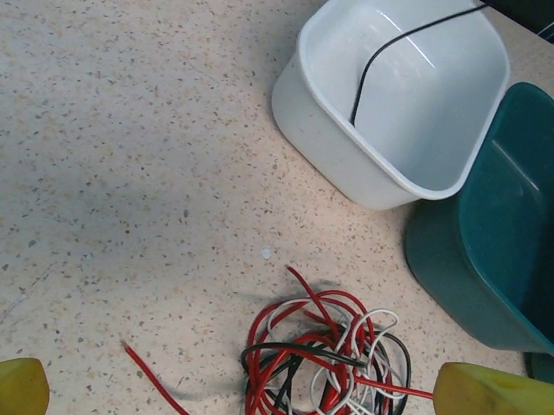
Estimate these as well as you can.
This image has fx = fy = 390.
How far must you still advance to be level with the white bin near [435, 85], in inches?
14.5 in
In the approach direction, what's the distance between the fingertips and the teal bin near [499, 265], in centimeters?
25.7 cm
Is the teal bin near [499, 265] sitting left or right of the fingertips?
right
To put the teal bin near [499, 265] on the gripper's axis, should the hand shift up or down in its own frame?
down
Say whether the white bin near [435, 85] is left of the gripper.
no
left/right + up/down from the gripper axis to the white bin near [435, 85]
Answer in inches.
right 8.0 in, up 1.3 in
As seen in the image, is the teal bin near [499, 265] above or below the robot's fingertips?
above
